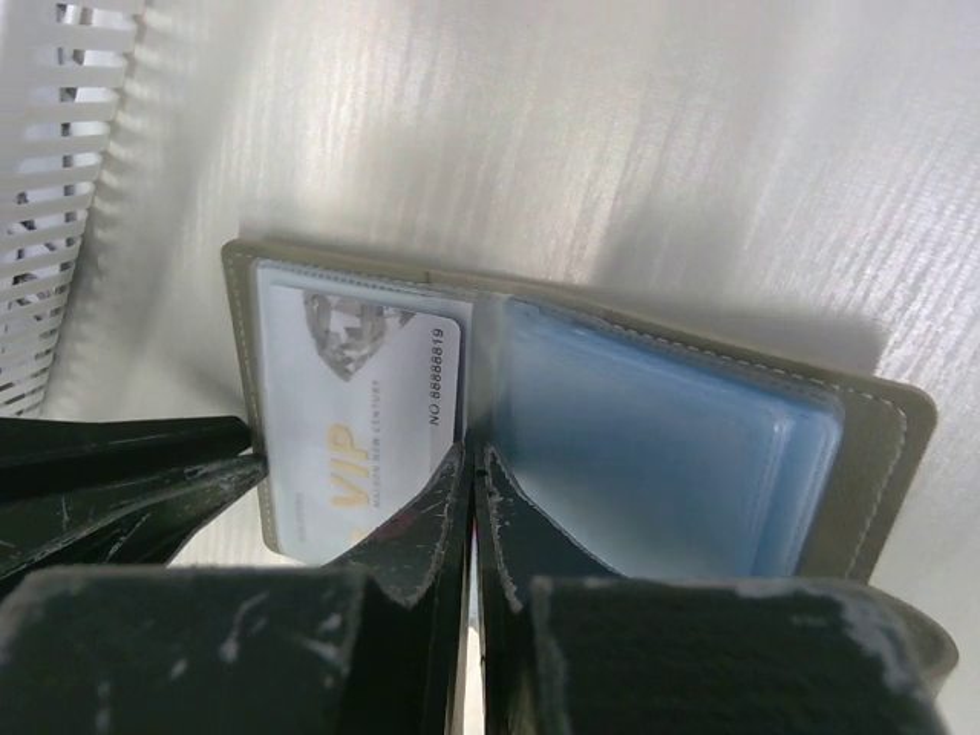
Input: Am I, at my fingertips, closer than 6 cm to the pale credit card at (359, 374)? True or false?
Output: True
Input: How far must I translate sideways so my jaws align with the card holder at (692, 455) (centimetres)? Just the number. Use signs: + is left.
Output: -4.4
